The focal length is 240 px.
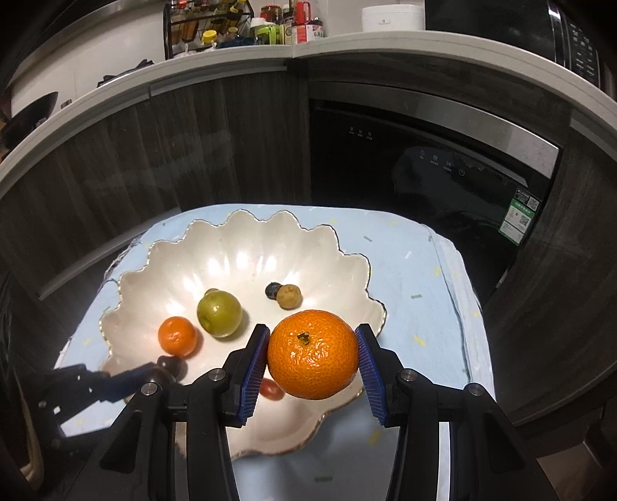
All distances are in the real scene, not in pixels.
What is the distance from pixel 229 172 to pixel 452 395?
25.79 inches

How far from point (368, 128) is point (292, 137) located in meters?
0.273

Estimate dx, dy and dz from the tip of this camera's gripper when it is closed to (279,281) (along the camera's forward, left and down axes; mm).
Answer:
(156, 40, -19)

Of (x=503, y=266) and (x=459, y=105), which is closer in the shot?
(x=459, y=105)

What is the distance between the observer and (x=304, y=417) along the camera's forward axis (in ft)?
0.495

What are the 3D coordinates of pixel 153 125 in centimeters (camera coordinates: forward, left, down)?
(37.8, 35.8, -32.1)

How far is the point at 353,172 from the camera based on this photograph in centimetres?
53.6

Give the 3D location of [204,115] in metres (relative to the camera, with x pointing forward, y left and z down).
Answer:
(0.440, 0.254, -0.361)

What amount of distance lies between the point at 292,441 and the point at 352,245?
0.898ft

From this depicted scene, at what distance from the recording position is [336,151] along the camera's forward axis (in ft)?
1.791

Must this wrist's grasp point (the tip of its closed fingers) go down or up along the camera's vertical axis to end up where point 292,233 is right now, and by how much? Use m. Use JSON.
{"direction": "up", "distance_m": 0.077}

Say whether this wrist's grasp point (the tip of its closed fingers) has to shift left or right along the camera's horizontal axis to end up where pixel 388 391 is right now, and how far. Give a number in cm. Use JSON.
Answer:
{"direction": "right", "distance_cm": 2.5}

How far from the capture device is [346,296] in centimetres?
22.9

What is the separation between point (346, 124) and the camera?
0.469 meters

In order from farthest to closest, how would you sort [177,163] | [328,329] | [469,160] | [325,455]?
[177,163] → [469,160] → [325,455] → [328,329]

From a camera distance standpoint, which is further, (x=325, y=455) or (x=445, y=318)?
(x=445, y=318)

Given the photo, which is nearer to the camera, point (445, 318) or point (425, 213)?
point (445, 318)

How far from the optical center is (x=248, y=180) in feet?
2.064

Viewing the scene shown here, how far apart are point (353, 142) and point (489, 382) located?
0.520 meters

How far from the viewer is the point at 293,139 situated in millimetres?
626

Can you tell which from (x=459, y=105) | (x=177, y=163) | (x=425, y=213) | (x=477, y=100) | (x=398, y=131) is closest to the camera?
(x=477, y=100)

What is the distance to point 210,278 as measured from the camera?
0.289 m

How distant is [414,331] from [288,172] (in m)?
0.608

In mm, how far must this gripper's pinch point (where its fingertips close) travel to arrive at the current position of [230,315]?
118

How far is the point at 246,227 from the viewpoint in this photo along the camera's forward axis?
0.977ft

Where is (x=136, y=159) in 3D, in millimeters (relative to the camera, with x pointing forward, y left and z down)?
(400, 408, -252)

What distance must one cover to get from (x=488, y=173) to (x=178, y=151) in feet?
2.089
